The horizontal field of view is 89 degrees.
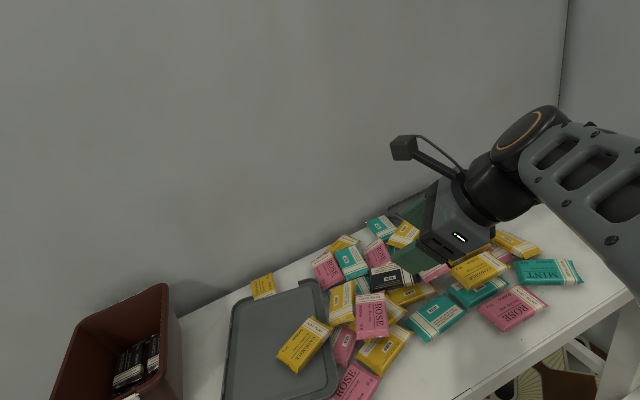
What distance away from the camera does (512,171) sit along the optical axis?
0.310m

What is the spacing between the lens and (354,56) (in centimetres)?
62.6

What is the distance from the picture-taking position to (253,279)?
74.2 centimetres

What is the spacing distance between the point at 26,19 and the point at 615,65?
1.106m

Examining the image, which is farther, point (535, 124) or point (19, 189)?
point (19, 189)

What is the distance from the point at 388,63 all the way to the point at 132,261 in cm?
63.6

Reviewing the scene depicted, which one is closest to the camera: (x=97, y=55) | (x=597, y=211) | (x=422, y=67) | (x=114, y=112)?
(x=597, y=211)

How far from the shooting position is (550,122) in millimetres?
277

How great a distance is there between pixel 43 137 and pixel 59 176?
0.064 meters

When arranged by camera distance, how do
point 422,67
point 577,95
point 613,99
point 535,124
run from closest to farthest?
point 535,124
point 422,67
point 613,99
point 577,95

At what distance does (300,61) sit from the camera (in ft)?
1.946

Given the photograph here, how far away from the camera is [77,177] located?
0.535 meters

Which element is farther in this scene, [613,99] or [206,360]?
[613,99]

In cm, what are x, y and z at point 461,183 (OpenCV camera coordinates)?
(15.4, -1.8, 35.4)

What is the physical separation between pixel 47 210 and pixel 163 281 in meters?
0.235

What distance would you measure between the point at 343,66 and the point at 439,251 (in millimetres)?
414

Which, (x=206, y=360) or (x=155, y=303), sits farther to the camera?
(x=155, y=303)

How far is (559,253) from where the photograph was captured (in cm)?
56.6

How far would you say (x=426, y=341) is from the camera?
1.598 feet

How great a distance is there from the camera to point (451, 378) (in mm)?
442

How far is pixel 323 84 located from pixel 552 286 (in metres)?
0.522

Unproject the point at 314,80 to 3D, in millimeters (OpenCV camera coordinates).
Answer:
(-10, -226, 616)

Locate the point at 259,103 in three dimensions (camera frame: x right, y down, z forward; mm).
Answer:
(-111, -177, 595)
